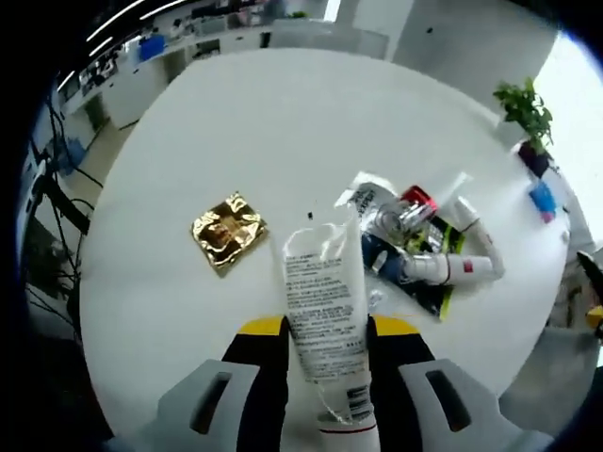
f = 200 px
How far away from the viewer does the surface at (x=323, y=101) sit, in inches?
12.2 in.
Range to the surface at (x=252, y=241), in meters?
0.171 m.
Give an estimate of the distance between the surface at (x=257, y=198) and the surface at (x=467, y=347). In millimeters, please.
281 mm.
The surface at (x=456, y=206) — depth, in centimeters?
21.7 cm.
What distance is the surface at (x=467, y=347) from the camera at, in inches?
5.8 in.
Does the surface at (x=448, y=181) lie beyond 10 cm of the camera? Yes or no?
Yes.
